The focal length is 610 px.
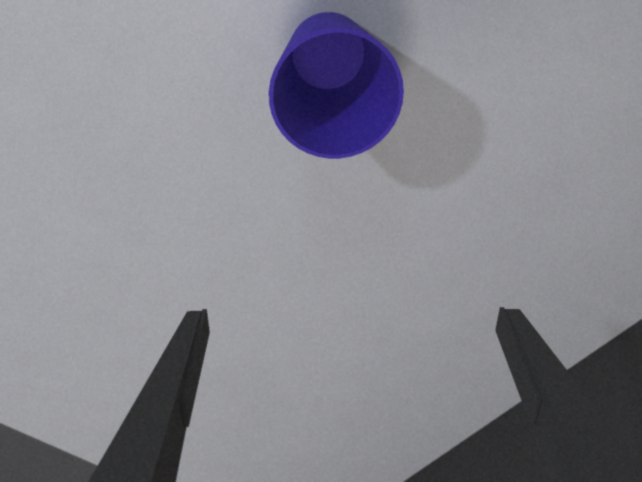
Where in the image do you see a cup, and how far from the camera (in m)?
[334, 88], 0.497 m

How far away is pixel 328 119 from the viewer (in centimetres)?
46.1

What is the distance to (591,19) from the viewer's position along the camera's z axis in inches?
18.92

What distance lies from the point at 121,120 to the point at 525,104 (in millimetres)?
341

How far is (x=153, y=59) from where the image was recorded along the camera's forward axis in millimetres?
482

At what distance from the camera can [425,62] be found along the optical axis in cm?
49.3

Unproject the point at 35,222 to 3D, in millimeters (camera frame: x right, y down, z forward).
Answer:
(-263, -17, 559)

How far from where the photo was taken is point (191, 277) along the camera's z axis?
0.601 m

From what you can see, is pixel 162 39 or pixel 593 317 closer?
pixel 162 39

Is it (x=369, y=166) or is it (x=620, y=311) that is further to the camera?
(x=620, y=311)

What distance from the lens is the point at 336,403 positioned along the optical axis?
711mm

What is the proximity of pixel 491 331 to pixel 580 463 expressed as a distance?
552mm

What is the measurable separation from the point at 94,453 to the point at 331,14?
0.588m

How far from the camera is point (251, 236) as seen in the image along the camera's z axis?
1.898 feet

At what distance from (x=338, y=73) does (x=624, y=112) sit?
252mm

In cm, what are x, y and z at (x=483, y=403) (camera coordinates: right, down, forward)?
(19.3, 19.3, 72.3)

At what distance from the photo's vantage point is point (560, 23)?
48.1 cm

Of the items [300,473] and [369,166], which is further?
[300,473]
